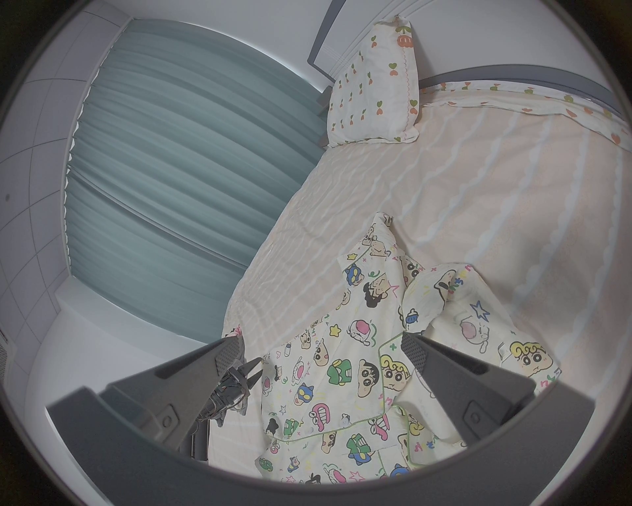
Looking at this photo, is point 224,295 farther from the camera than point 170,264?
yes
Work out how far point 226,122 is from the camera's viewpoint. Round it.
About 3 feet.
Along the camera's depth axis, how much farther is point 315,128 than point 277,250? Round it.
1 foot, approximately.
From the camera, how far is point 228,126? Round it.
Depth: 3 feet.
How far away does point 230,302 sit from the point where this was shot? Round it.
About 5 feet.
